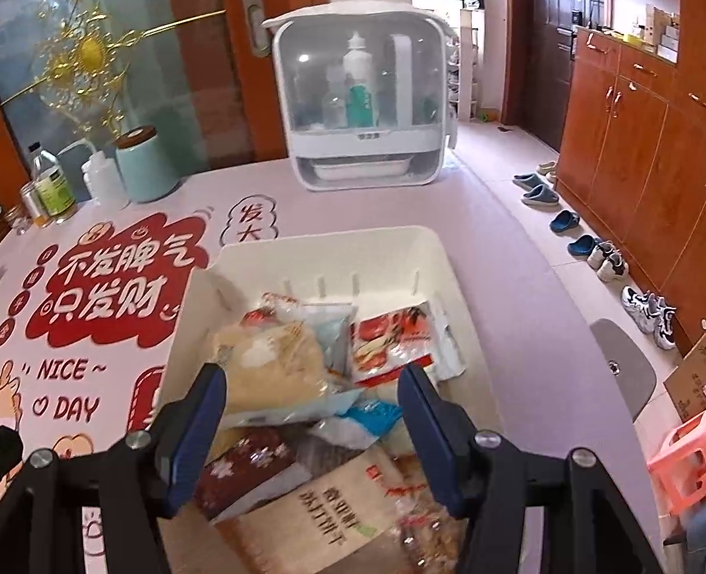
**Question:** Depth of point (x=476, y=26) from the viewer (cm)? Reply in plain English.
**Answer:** Maybe 221.6 cm.

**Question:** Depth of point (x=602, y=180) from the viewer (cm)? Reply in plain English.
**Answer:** Maybe 143.4 cm.

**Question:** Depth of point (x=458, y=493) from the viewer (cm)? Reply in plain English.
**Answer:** Maybe 7.0 cm.

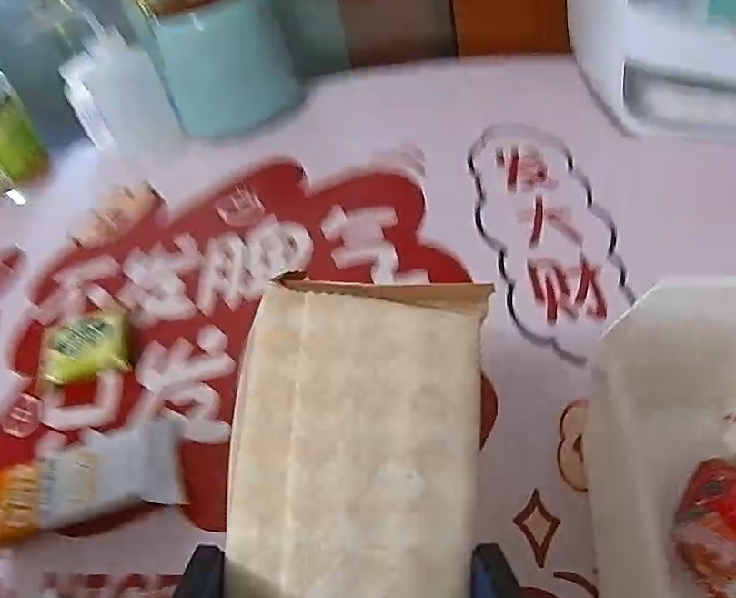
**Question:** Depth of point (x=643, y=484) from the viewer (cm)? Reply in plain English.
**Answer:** Maybe 13.7 cm.

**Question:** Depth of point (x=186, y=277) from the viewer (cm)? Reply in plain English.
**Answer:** Maybe 35.0 cm.

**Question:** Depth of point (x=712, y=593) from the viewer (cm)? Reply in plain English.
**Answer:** Maybe 16.8 cm.

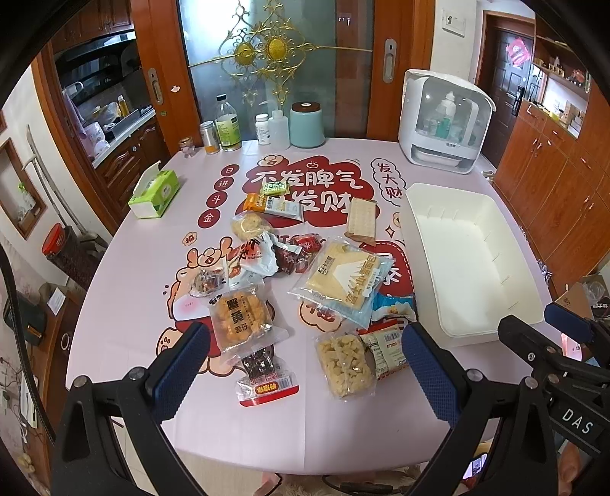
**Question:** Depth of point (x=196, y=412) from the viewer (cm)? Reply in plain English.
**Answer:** Maybe 25.9 cm.

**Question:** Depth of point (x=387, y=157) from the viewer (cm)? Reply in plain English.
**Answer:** Maybe 62.3 cm.

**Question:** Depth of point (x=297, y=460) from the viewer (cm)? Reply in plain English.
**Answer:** Maybe 22.1 cm.

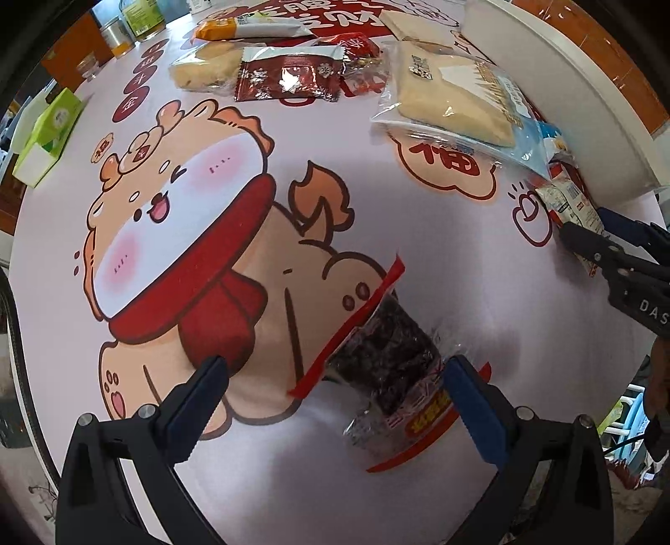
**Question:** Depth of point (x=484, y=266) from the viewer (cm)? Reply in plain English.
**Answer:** Maybe 12.5 cm.

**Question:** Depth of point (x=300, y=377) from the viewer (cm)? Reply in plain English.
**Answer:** Maybe 11.5 cm.

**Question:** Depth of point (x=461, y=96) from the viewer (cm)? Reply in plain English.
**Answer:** Maybe 11.6 cm.

